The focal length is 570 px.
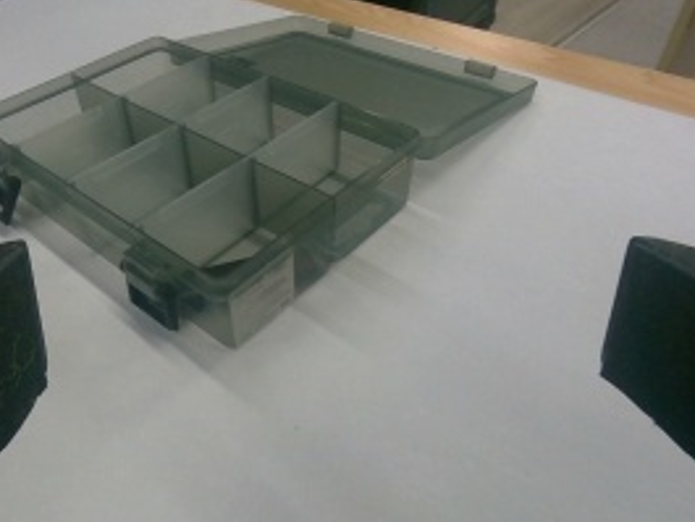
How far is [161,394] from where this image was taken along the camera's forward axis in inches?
8.08

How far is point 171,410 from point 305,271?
0.08m

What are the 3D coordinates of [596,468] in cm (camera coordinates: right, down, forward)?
(8.0, 6.7, 19.3)

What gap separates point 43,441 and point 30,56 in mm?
359

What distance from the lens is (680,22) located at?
1.35 m

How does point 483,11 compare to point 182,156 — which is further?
point 483,11

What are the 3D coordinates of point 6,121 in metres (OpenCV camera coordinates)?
(-0.183, -0.075, 0.286)

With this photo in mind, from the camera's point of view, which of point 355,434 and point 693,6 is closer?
point 355,434

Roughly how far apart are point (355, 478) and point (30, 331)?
0.432 feet

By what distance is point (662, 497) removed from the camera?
0.19 meters

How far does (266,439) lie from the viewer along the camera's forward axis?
0.19 meters

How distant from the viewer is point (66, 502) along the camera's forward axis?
17.4cm

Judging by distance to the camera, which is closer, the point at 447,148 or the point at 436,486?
the point at 436,486

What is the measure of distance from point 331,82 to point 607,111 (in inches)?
6.70

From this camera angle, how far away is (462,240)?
0.28m

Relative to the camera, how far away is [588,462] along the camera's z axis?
194 mm

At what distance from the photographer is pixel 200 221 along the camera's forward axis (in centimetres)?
24.0

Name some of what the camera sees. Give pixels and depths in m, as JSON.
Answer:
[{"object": "box", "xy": [226, 163], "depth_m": 0.264}]
